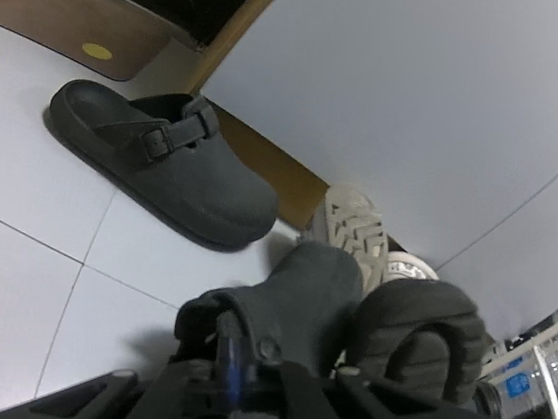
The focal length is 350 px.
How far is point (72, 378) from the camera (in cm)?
21.7
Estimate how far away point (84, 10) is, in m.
0.534
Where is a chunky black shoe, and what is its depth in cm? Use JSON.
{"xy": [419, 336], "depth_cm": 19.8}
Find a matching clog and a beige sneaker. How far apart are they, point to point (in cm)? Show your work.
Matching clog: pixel (162, 169), depth ≈ 32.8 cm
Beige sneaker: pixel (357, 226), depth ≈ 38.3 cm
Offset in the image plane ≈ 21.5 cm
Depth offset = 38.3 - 32.8 = 5.5 cm
Total distance = √(offset in the image plane² + depth offset²) = √(21.5² + 5.5²) = 22.2 cm
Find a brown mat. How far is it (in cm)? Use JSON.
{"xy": [43, 11], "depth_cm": 44.8}
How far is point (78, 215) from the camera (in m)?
0.295
